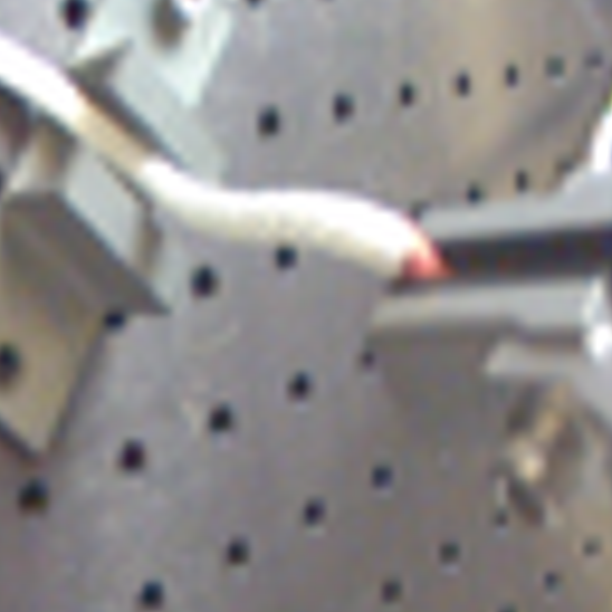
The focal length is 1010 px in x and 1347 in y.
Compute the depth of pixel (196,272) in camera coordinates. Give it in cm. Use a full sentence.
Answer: The estimated depth of pixel (196,272) from the camera is 23.7 centimeters.
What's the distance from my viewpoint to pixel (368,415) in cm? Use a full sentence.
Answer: The distance between the camera and pixel (368,415) comes out to 26.7 centimeters.
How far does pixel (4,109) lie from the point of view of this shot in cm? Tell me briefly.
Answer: Pixel (4,109) has a depth from the camera of 19.6 centimeters.
